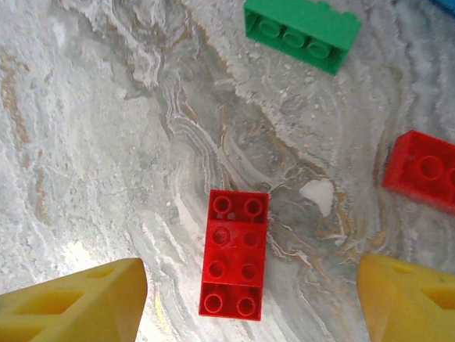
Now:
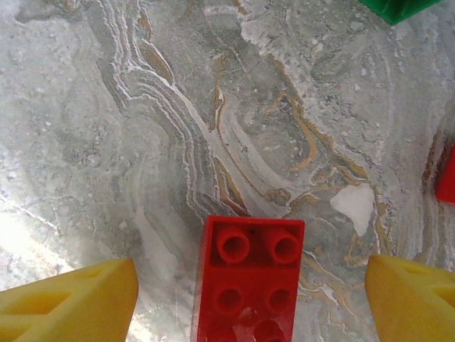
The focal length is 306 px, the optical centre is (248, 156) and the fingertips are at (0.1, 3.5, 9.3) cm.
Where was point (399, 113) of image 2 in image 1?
[346, 130]
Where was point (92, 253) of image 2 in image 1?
[151, 220]
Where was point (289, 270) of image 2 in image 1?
[258, 224]
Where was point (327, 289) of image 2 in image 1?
[303, 255]
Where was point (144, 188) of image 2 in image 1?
[180, 182]
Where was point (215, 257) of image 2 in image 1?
[213, 214]
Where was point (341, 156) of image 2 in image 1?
[305, 160]
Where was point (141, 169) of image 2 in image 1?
[179, 171]
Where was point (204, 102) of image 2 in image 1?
[214, 132]
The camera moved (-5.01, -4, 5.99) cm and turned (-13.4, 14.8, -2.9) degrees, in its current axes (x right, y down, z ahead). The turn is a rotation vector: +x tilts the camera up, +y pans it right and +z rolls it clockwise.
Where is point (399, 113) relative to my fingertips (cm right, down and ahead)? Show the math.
Match in image 1: (346, 130)
Lens distortion: small
Without the rotation = (346, 130) rotated by (13.4, -14.8, 2.9) degrees = (269, 61)
Disparity in x = 269 − 399 = -130 px
Pixels from centre = 269 − 248 = 21 px
Depth = (focal length × move right − pixels from centre × move ahead) ÷ disparity = (306 × (-5.01) − 21 × 5.99) ÷ (-130) = (-1533.06 − 125.79) ÷ (-130) = -1658.85 ÷ (-130) = 12.8 cm
Right of the camera = (x − centre x) × depth ÷ focal length = (399 − 248) × 12.8 ÷ 306 = 6.3 cm
Down from the camera = (y − centre y) × depth ÷ focal length = (113 − 156) × 12.8 ÷ 306 = -1.8 cm
From the fingertips = (right, down, depth) − fingertips = (6.3, -1.8, 12.8) − (0.1, 3.5, 9.3) = (6.2, -5.3, 3.5) cm
Between the fingers? no
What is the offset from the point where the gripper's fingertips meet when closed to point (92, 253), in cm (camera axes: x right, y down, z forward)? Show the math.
Match in image 1: (151, 220)
Lens distortion: small
Without the rotation = (151, 220) rotated by (13.4, -14.8, 2.9) degrees = (55, 143)
Disparity in y = 143 − 253 = -110 px
Pixels from centre = 143 − 156 = -13 px
Depth = (focal length × move down − pixels from centre × move ahead) ÷ disparity = (306 × (-4) − (-13) × 5.99) ÷ (-110) = (-1224 − (-77.87)) ÷ (-110) = -1146.13 ÷ (-110) = 10.4 cm
Right of the camera = (x − centre x) × depth ÷ focal length = (92 − 248) × 10.4 ÷ 306 = -5.3 cm
Down from the camera = (y − centre y) × depth ÷ focal length = (253 − 156) × 10.4 ÷ 306 = 3.3 cm
From the fingertips = (right, down, depth) − fingertips = (-5.3, 3.3, 10.4) − (0.1, 3.5, 9.3) = (-5.4, -0.2, 1.1) cm
Between the fingers? no
